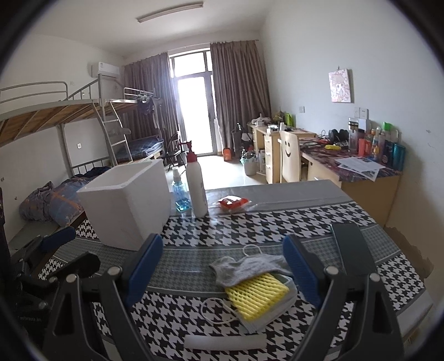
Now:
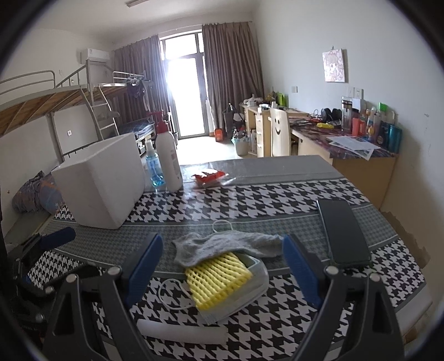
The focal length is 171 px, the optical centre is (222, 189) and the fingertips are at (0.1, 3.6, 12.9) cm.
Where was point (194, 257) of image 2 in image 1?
[233, 278]
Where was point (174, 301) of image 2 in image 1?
[216, 317]
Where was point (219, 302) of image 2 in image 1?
[262, 313]
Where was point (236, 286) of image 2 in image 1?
[276, 300]
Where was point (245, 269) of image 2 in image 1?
[283, 285]
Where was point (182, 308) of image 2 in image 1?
[224, 322]
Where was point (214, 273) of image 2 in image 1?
[255, 290]
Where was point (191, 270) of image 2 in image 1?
[232, 289]
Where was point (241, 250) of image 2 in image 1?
[275, 271]
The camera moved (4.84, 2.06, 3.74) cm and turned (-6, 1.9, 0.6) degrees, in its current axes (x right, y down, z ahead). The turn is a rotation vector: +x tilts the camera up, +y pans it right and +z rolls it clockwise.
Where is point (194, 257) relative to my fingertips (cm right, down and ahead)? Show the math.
Same point in image 1: (233, 278)
Lens distortion: too large to triangulate
Depth: about 21.7 cm
Right of the camera: about -3.7 cm
Down from the camera: about 9.2 cm
Offset = (right, down, depth) - fingertips = (-3.7, 9.2, 21.7) - (0.1, 3.6, 12.9) = (-3.8, 5.6, 8.8) cm
Between the fingers? no
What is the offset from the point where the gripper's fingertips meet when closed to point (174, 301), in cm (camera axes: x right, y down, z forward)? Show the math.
Same point in image 1: (216, 317)
Lens distortion: too large to triangulate
Depth: about 17.9 cm
Right of the camera: about -6.2 cm
Down from the camera: about 14.4 cm
Offset = (right, down, depth) - fingertips = (-6.2, 14.4, 17.9) - (0.1, 3.6, 12.9) = (-6.3, 10.8, 5.0) cm
Between the fingers? no
